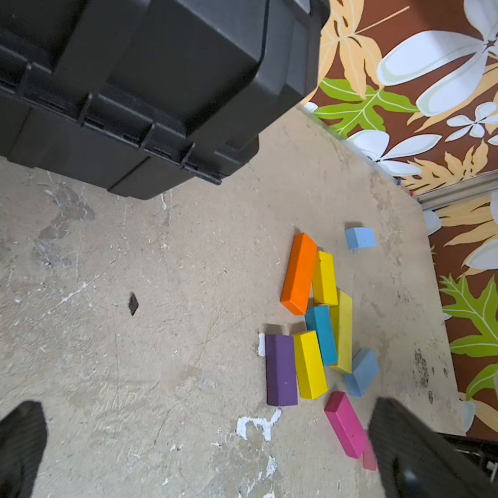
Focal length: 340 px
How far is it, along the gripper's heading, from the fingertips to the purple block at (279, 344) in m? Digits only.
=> 0.189
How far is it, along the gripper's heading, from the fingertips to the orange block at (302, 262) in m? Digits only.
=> 0.274
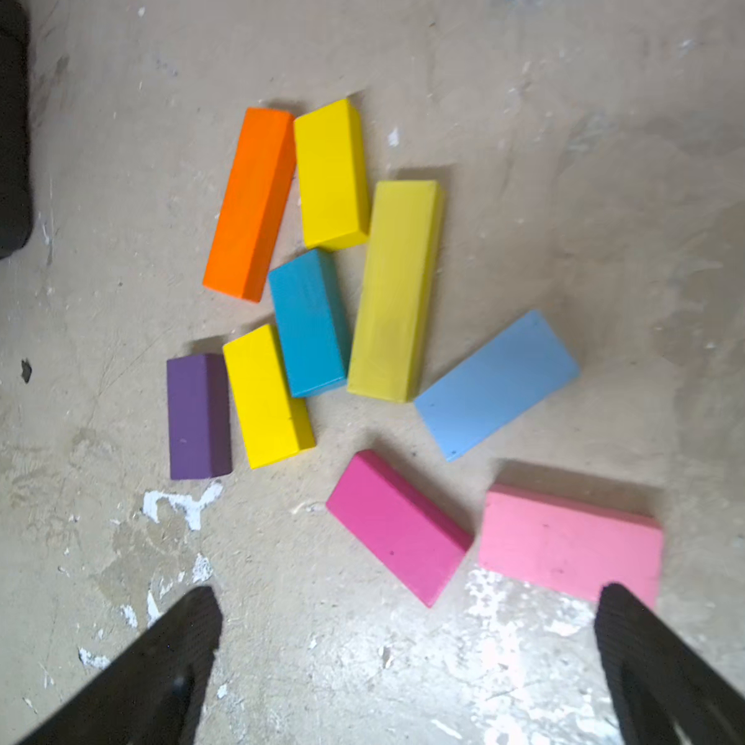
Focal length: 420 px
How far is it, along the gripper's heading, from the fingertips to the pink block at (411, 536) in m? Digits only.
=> 0.063
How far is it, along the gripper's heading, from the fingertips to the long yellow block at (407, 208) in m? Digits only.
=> 0.129
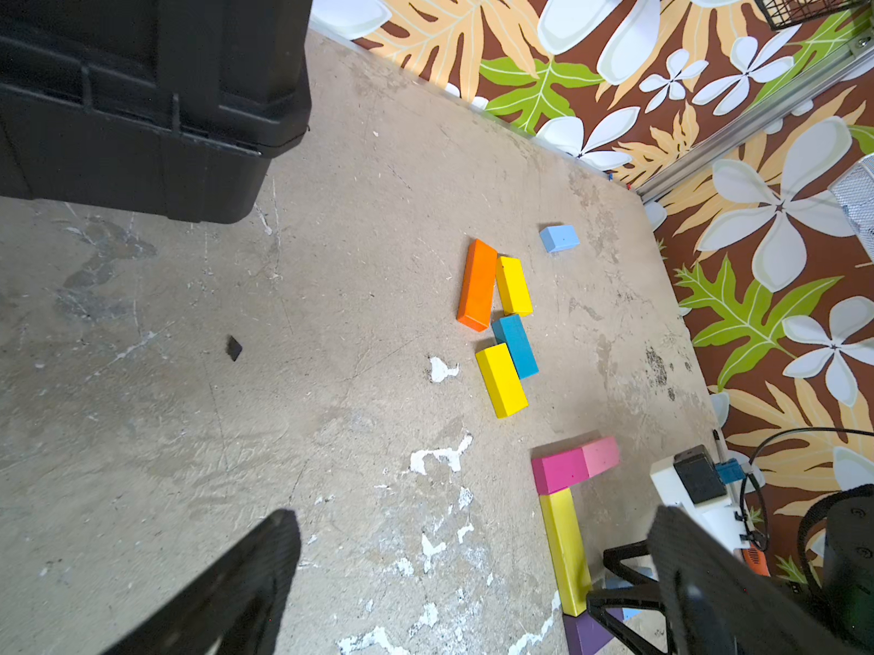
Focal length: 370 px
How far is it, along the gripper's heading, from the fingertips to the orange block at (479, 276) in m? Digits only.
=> 0.282
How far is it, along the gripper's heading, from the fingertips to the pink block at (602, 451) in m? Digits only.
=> 0.227
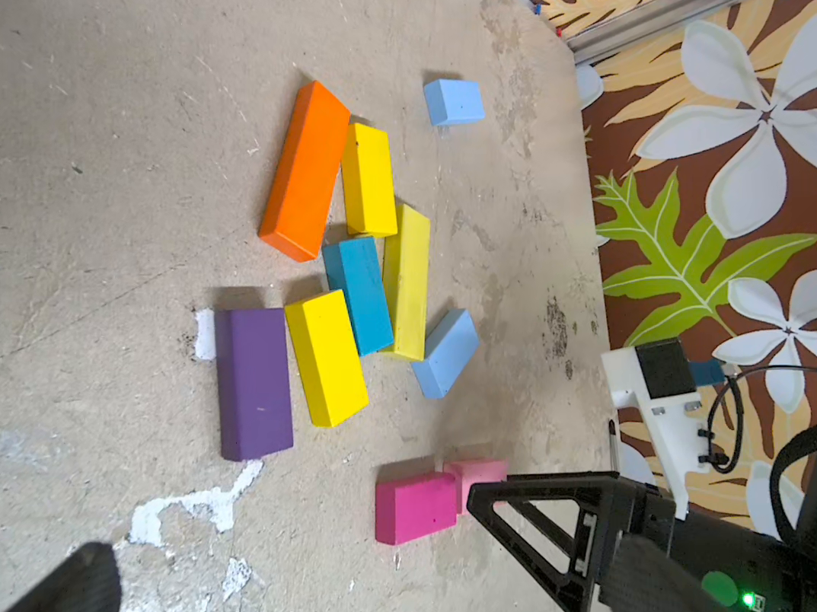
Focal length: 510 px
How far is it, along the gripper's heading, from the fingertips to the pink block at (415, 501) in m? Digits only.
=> 0.146
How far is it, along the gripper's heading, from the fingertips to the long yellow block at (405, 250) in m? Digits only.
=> 0.231
